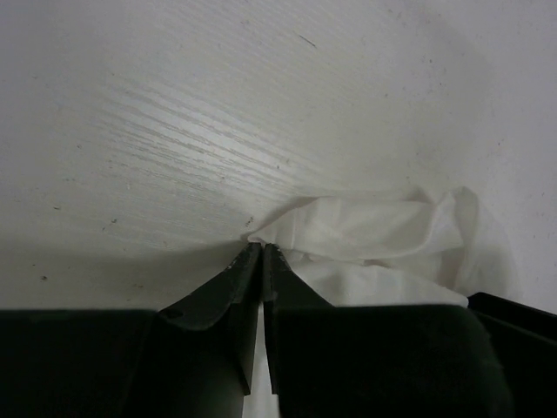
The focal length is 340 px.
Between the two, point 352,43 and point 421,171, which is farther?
point 421,171

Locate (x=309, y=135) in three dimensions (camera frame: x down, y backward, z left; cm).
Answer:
(-3.8, -16.3, -1.8)

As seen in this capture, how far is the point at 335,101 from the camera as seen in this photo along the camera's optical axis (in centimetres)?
16.9

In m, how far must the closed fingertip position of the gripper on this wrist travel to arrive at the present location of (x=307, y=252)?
0.025

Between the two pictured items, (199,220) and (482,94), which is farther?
(482,94)

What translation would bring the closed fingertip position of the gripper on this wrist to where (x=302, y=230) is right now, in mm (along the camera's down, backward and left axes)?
(-9, -11, -19)

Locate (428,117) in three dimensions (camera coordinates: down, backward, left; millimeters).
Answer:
(-60, -210, -98)

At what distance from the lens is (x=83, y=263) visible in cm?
11.9

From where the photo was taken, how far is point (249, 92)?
0.144 m

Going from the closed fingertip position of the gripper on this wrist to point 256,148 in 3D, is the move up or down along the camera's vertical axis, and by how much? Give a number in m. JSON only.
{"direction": "up", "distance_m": 0.045}

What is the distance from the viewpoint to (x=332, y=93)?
16.8cm

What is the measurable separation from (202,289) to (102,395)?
0.211ft

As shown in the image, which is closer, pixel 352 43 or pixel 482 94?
pixel 352 43

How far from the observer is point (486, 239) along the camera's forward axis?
0.762 feet

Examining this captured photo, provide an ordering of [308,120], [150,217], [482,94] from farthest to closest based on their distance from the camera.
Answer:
[482,94]
[308,120]
[150,217]

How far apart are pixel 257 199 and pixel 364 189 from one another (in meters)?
0.068

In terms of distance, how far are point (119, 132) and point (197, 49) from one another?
0.144 ft

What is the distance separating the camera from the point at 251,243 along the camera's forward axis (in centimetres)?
14.7

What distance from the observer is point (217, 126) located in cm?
13.8

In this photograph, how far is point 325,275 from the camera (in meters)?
0.166

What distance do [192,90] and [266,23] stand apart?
0.046 metres

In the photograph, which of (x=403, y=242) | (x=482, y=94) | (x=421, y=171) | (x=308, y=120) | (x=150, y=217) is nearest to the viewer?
(x=150, y=217)

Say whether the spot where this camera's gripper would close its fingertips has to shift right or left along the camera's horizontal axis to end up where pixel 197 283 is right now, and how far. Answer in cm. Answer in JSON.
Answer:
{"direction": "left", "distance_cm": 2.6}

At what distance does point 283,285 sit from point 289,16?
0.396ft

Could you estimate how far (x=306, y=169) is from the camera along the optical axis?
16.5 centimetres

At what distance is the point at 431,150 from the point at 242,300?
18.0 centimetres

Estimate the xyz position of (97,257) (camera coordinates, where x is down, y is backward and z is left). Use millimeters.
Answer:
(16, -121, 63)
